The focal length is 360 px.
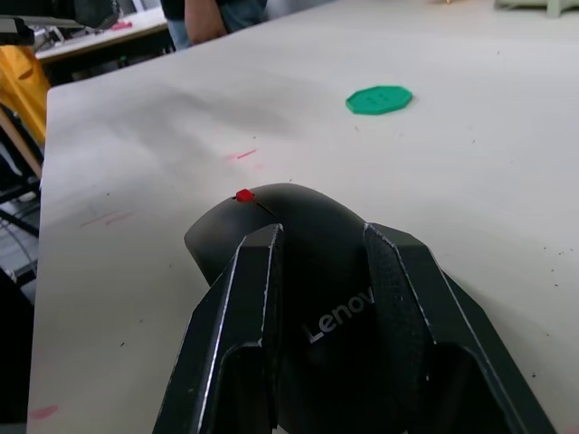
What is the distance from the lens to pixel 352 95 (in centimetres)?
25.3

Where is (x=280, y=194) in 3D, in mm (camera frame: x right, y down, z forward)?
(-3, -7, 136)

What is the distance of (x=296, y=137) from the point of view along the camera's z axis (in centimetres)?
22.7

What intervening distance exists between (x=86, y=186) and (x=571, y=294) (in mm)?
269

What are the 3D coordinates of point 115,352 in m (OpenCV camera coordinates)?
(-0.062, 0.049, 0.124)

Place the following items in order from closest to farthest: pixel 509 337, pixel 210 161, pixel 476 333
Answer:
pixel 476 333, pixel 509 337, pixel 210 161

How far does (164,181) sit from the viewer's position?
0.729 ft

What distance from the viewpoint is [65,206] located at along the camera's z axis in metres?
0.227

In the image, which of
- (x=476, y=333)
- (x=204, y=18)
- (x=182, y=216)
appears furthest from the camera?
(x=204, y=18)

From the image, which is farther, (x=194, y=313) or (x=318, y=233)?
(x=318, y=233)

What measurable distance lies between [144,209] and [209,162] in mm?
52

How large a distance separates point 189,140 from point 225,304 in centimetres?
22.2

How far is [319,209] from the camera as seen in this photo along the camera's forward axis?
12.1 cm

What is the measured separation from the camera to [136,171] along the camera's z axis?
9.64 inches

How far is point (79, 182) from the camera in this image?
0.830ft

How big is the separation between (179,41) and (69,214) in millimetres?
775

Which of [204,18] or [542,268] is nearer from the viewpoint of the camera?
[542,268]

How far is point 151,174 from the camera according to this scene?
0.771 feet

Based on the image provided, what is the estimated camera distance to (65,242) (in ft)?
0.630

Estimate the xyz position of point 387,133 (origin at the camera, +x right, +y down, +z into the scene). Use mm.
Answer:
(57, -46, 205)

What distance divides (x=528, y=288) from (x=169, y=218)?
16.0 centimetres

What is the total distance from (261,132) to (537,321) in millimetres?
194
